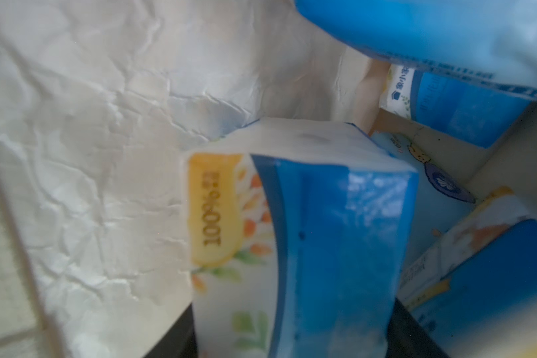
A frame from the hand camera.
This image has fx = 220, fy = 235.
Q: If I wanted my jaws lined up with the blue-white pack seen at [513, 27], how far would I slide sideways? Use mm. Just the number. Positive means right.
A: 48
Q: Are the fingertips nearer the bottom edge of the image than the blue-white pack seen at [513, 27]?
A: yes
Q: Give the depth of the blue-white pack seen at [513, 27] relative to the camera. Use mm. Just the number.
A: 49
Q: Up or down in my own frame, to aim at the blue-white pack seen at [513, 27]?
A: up
